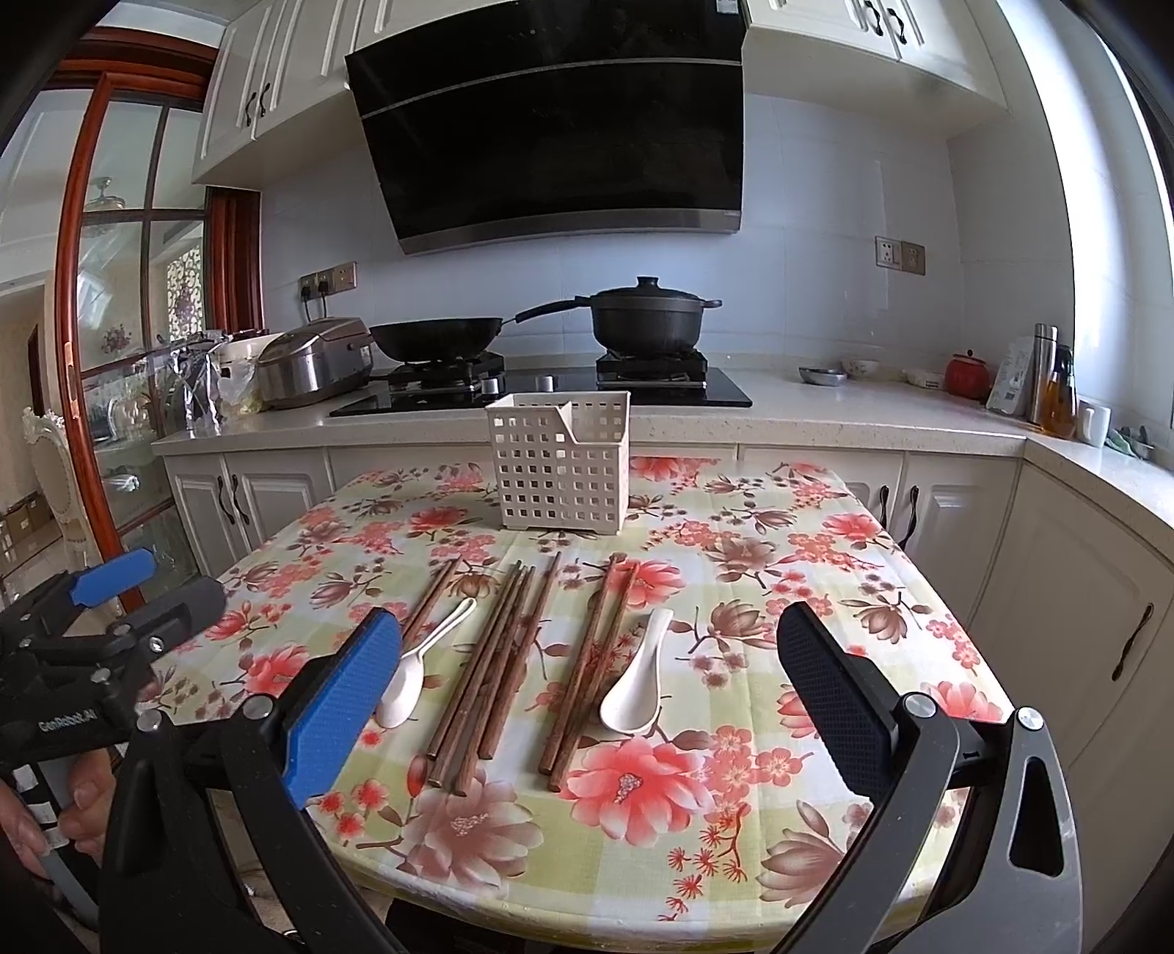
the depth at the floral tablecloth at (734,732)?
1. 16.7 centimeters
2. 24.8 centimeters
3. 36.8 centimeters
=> 2
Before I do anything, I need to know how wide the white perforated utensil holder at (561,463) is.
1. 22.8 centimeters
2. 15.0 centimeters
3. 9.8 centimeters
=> 2
